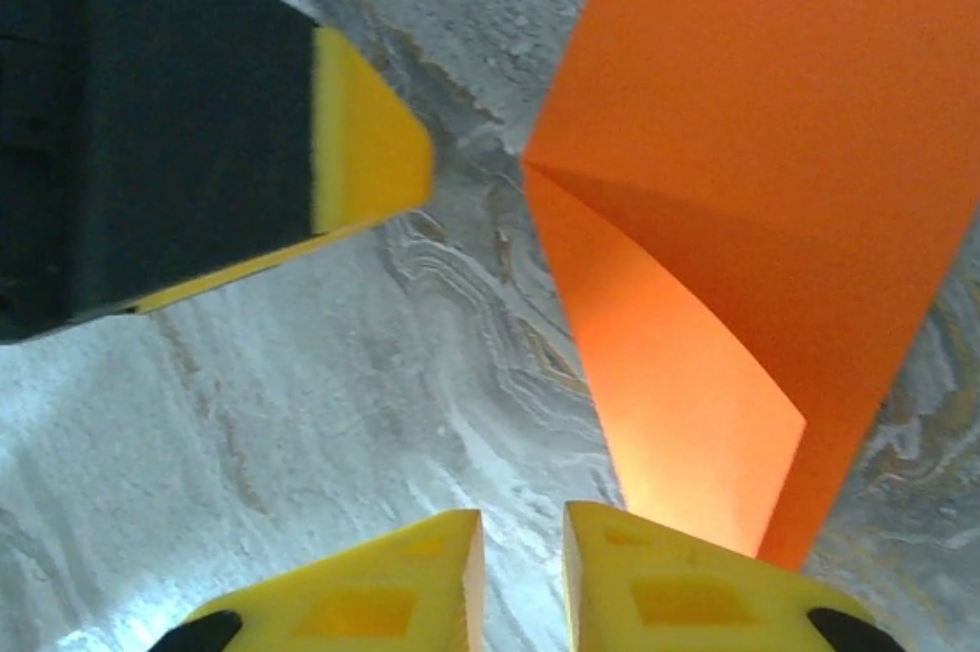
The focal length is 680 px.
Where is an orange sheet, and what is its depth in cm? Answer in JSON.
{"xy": [815, 44], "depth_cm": 15.1}
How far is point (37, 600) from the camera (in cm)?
26.7
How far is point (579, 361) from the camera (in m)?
0.173
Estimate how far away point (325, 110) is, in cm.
11.0
